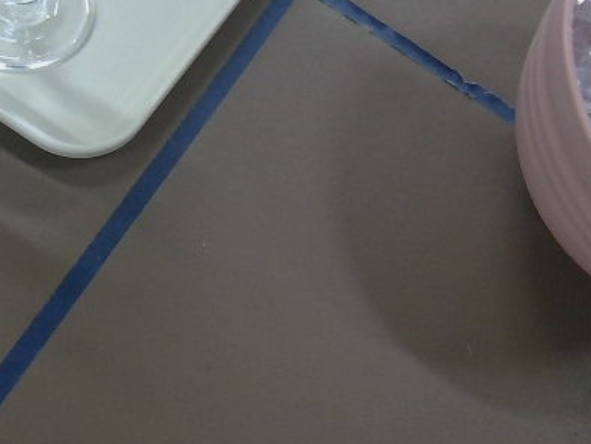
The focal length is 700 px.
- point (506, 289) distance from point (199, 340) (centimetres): 15
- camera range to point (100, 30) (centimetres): 33
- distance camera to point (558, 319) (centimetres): 34
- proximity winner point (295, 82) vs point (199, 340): point (199, 340)
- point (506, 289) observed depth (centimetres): 34
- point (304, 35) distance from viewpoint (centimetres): 36
